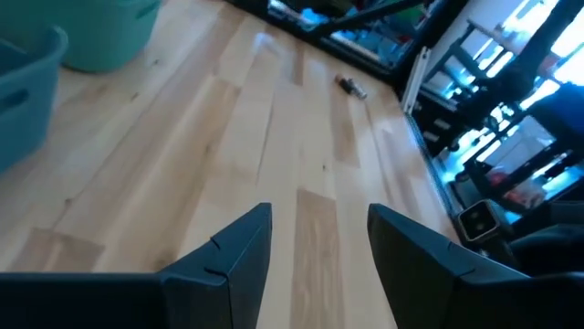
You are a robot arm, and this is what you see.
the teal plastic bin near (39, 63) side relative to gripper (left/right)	left
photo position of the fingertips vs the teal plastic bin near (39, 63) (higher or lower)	lower
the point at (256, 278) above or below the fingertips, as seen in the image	below
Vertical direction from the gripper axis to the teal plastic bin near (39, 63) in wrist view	up
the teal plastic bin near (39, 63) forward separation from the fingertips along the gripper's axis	7 cm
